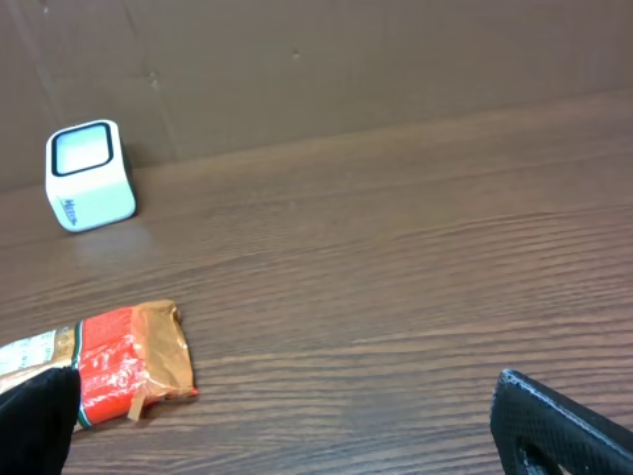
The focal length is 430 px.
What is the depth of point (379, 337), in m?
0.311
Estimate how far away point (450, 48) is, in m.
0.557
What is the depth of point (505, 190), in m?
0.434
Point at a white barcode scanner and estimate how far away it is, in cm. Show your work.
Location: (89, 184)
Edges: (45, 186), (125, 166)
Apparent size = sqrt((125 - 45)^2 + (186 - 166)^2) = 82 px
Real size ≈ 9.2 cm
Depth = focal length * real size / apparent size = 430 * 9.2 / 82 = 48.2 cm
